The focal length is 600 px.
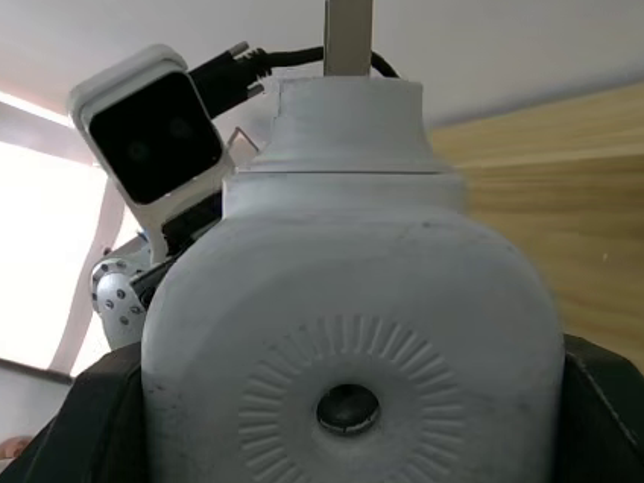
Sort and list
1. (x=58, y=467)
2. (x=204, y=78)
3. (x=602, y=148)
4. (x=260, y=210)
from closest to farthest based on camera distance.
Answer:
(x=58, y=467) < (x=260, y=210) < (x=204, y=78) < (x=602, y=148)

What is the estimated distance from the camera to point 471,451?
0.256 ft

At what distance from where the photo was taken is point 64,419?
0.069 metres

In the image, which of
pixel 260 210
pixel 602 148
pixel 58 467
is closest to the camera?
pixel 58 467

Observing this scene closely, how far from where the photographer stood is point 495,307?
0.252 feet

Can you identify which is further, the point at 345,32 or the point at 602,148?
the point at 602,148

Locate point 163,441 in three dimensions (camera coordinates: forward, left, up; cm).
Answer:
(7.6, 2.1, -2.7)

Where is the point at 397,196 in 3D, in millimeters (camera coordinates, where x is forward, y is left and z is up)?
(82, -10, 6)

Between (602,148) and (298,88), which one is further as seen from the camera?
(602,148)

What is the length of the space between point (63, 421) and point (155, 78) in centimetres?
17.3

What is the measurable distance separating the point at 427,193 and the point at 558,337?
0.026 meters

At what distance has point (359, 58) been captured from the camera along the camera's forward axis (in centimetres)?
10.0

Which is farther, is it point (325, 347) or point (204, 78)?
point (204, 78)

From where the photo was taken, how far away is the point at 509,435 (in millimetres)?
78

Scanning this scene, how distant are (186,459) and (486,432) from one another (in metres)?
0.040

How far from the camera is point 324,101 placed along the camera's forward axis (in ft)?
0.289

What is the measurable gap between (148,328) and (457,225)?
0.141 ft

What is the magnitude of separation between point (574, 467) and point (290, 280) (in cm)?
4.5

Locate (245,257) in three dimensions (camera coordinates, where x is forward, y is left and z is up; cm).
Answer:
(7.6, 1.0, -0.2)

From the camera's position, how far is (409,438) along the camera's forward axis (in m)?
0.078

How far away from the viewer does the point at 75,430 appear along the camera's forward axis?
0.067m

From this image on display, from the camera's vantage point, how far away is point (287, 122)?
91mm

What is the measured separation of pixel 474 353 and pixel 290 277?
2.6cm
